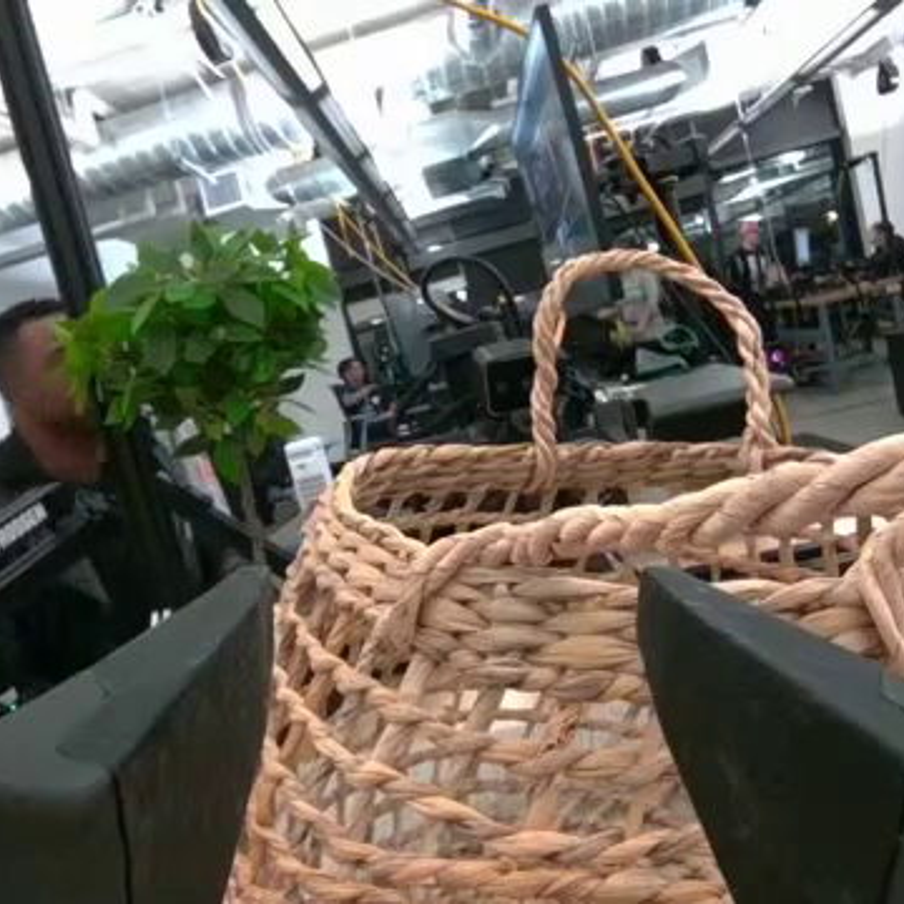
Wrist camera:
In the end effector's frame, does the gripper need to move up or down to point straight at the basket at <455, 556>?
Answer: Down
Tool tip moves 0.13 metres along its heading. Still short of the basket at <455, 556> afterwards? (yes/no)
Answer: No
